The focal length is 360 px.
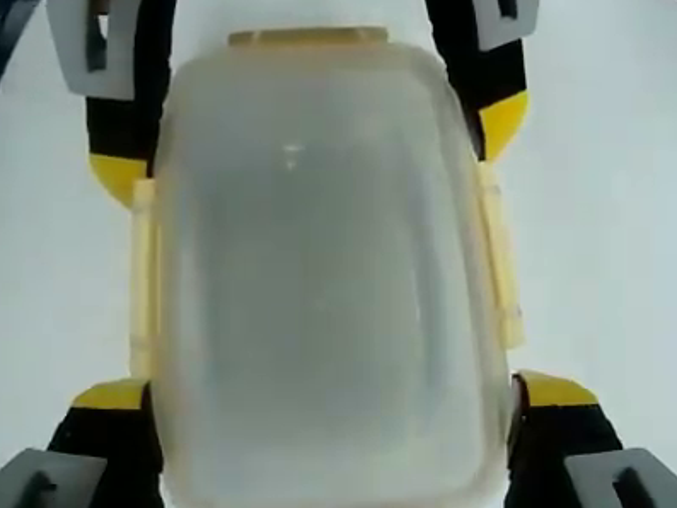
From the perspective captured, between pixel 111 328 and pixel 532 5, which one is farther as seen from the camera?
pixel 111 328

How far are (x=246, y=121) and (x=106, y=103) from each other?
0.08 meters

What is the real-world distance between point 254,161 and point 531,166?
0.16 m

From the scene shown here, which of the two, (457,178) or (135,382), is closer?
(135,382)

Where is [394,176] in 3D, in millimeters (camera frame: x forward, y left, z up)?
(160, -26, 35)

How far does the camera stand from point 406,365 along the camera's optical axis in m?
0.14

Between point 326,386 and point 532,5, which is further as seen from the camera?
point 326,386

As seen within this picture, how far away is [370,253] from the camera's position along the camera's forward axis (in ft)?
0.51

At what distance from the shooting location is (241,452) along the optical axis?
0.427ft

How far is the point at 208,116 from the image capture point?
0.15m

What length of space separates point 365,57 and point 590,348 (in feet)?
0.70

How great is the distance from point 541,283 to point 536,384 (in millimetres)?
111

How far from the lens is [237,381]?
13.9 centimetres

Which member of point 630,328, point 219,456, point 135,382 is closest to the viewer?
point 135,382

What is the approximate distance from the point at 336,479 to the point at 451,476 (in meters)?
0.05

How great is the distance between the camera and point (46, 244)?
16.3 centimetres

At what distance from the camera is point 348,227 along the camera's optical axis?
0.16m

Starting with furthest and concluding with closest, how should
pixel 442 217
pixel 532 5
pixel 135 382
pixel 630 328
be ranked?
pixel 630 328, pixel 442 217, pixel 135 382, pixel 532 5

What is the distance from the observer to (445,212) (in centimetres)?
15.5

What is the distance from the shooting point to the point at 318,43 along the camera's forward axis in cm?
15.7

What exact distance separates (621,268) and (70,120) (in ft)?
1.26

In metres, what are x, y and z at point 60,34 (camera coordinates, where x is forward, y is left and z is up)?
(0.058, 0.071, 0.052)

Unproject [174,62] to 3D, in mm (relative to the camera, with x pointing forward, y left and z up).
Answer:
(193, 107, 122)
